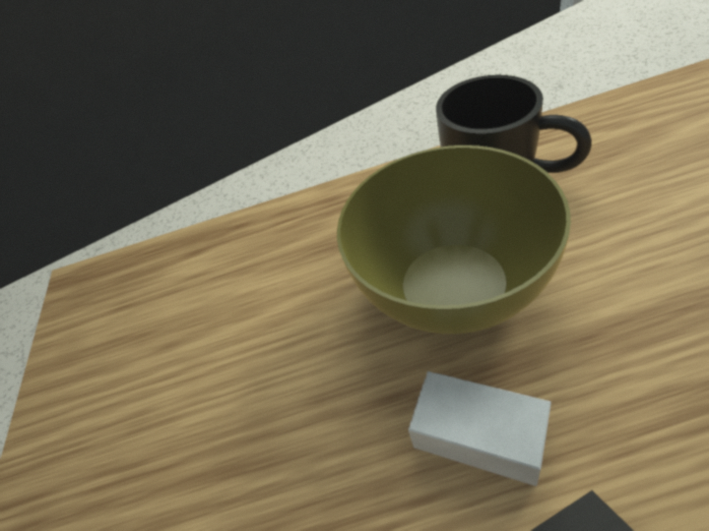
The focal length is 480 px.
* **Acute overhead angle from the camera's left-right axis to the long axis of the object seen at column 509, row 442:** 22°
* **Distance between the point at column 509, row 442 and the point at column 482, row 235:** 157 millimeters
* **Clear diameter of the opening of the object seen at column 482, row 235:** 131 millimeters
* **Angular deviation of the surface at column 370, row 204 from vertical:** 11°
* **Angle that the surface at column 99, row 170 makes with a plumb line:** 0°
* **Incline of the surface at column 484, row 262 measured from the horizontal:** 0°
